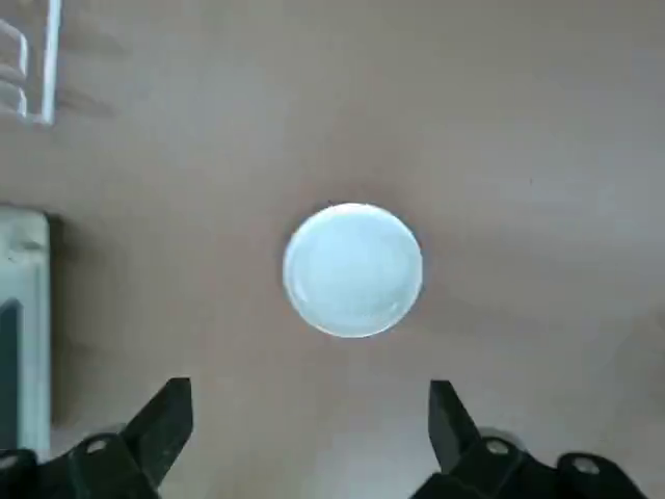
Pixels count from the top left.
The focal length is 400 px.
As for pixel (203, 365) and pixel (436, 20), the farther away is pixel (203, 365).
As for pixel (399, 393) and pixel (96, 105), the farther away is pixel (399, 393).
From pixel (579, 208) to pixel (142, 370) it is 66.2 centimeters.
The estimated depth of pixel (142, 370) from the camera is 58.8 centimeters.
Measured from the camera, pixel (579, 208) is 55.1 centimeters away.
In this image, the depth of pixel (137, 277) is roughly 56.0 centimeters.
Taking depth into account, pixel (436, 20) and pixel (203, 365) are 56.3 centimeters apart.
